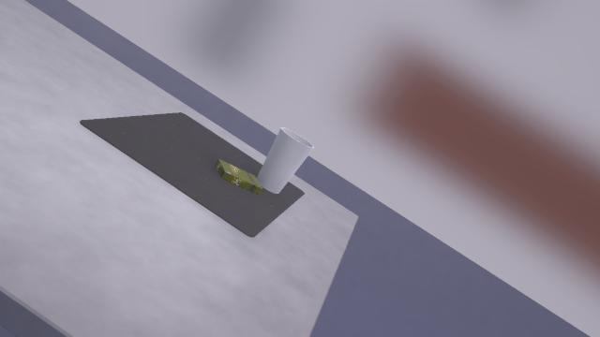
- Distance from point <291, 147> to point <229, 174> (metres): 0.13
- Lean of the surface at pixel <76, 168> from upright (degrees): 90
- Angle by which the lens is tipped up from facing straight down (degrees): 79
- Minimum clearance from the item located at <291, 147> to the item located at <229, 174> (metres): 0.02
